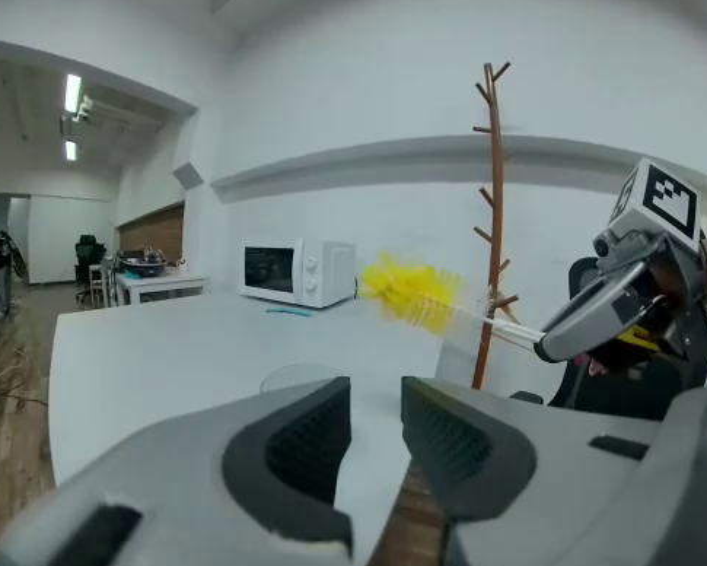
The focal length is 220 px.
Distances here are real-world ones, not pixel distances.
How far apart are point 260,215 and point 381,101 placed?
1.092 metres

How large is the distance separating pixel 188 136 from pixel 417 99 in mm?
1876

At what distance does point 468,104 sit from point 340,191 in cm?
78.1

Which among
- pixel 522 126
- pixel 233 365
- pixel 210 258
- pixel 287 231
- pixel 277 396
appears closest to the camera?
pixel 277 396

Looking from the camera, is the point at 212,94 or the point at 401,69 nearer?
the point at 401,69

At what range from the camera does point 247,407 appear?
78 millimetres

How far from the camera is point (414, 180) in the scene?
985 mm

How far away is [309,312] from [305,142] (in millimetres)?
957

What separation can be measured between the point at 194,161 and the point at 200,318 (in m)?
1.594

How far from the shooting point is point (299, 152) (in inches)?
43.91

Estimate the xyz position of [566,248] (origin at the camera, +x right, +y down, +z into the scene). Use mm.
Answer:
(903, -139, 685)

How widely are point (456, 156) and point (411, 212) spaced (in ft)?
1.150

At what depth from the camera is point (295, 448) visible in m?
0.072

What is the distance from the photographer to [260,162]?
1271 mm

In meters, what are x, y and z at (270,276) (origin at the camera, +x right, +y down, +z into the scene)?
(-0.325, -0.024, 0.842)

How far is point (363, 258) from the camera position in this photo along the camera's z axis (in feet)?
3.770

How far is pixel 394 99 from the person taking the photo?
840mm

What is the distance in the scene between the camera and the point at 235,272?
1.671 meters

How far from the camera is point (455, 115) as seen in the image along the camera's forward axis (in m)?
0.729

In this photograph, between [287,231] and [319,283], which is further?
[287,231]

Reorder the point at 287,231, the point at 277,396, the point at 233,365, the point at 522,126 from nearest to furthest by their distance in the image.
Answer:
the point at 277,396 → the point at 233,365 → the point at 522,126 → the point at 287,231

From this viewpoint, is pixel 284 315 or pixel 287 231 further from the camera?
pixel 287 231

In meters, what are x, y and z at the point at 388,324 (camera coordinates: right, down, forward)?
(0.105, 0.127, 0.656)
